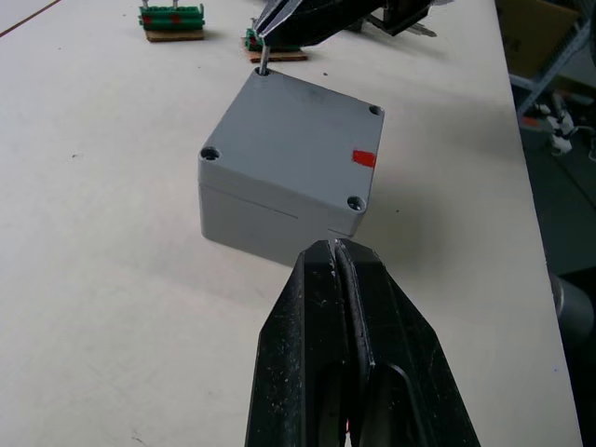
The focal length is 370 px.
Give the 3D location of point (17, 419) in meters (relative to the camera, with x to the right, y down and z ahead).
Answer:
(-0.101, 0.070, 0.129)

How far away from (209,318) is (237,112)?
94mm

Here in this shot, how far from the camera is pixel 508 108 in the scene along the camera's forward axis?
1.076 ft

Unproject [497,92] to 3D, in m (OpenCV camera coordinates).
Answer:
(0.186, -0.122, 0.340)

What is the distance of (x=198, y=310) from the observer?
16.6cm

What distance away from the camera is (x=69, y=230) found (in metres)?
0.174

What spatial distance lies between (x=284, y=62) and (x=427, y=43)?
16.6cm

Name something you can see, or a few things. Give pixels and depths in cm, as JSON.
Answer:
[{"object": "lid", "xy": [295, 128], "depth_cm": 16.9}, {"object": "small screw", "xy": [264, 62], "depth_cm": 18.5}]

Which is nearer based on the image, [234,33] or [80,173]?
[80,173]

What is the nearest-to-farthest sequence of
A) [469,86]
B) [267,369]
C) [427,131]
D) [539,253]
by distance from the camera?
1. [267,369]
2. [539,253]
3. [427,131]
4. [469,86]

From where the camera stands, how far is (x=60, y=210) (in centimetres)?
17.9

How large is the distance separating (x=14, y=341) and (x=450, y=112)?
319 millimetres

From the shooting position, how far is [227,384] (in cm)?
15.1

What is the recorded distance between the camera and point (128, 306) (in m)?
0.160

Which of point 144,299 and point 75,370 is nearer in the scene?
point 75,370

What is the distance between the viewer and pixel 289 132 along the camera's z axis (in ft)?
0.547

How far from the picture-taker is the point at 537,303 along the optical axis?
209 mm

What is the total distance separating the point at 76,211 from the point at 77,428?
0.099 meters
